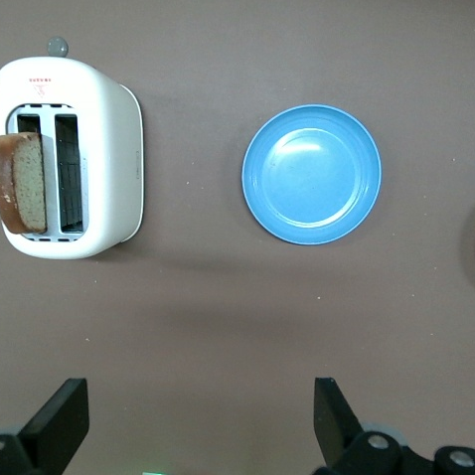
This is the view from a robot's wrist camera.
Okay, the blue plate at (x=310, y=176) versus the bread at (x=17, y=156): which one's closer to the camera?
bread
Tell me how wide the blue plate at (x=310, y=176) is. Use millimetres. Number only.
196
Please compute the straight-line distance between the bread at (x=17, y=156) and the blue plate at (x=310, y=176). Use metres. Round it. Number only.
0.38
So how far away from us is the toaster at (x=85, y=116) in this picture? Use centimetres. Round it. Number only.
41
